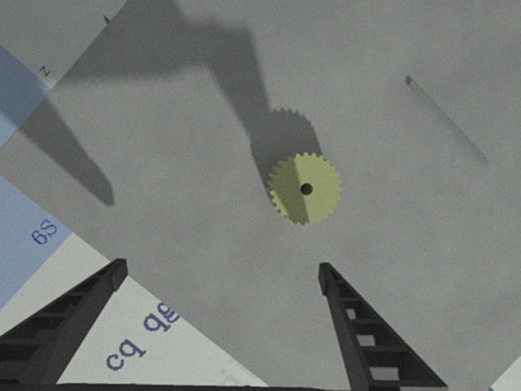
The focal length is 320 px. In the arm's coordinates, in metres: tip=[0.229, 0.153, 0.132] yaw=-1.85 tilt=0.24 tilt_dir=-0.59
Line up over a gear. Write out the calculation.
Gear: pixel (314, 192)
Going straight down, the gripper lands at: (225, 250)
Error right in the image ≈ 0.053 m
Error up in the image ≈ 0.042 m
Image right, in the arm's axes = (cos(yaw), sin(yaw)) = (cos(-1.85), sin(-1.85)) = (-0.276, -0.961)
Image up, in the arm's axes = (-sin(yaw), cos(yaw)) = (0.961, -0.276)
Move = error right * image right + error up * image up = 0.053 * (-0.276, -0.961) + 0.042 * (0.961, -0.276) = (0.026, -0.063) m
New position = tip + move = (0.229, 0.153) + (0.026, -0.063) = (0.255, 0.090) m
Length of the move = sqrt(0.026^2 + (-0.063)^2) = 0.068 m
Lined up before moving (within 0.02 m)? 0.068 >= 0.02, so no
